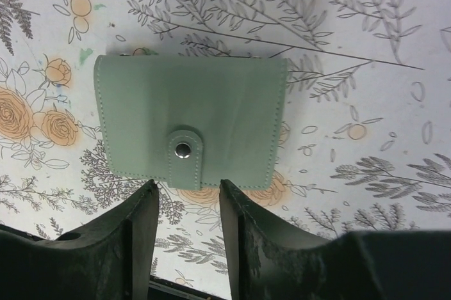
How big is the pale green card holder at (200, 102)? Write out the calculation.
Real span ≈ 10.4 cm
Edges: (101, 121), (280, 124)
Apparent span = √((280 − 101)² + (124 − 121)²) = 179 px
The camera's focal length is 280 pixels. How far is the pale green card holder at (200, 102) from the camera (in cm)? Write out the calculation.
Distance = focal length × real span ÷ apparent span = 280 × 10.4 ÷ 179 = 16.3 cm
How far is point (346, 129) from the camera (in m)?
0.16
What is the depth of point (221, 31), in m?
0.15
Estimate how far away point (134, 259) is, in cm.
8.6
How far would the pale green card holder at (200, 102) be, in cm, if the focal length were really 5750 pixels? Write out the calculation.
Distance = focal length × real span ÷ apparent span = 5750 × 10.4 ÷ 179 = 334.1 cm
